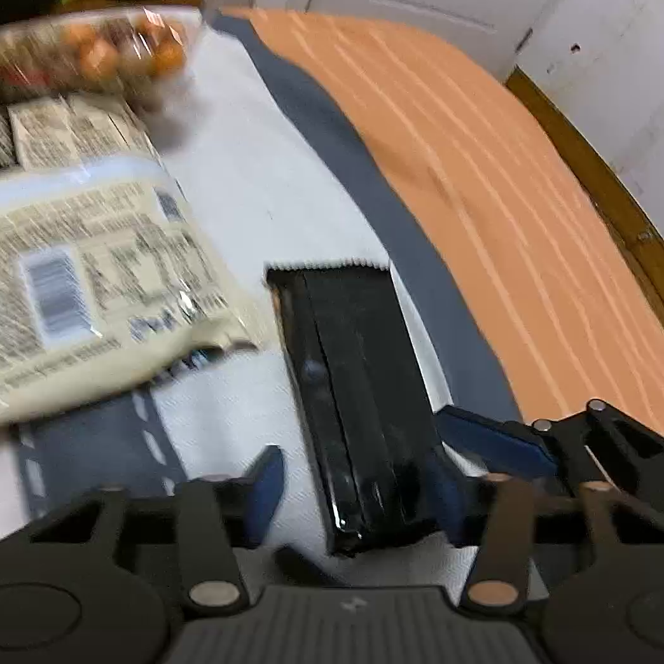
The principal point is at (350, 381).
Query: Tell me the coordinates of the noodle packet in the camera's frame of reference, where the axes are x right, y up, z forward, in cm.
Result: (-10.4, 1.9, 12.6)
Query: xyz of the snack bar wrapper relative to the camera, in cm, axes x right, y up, z forward.
Result: (0.3, -2.0, 17.4)
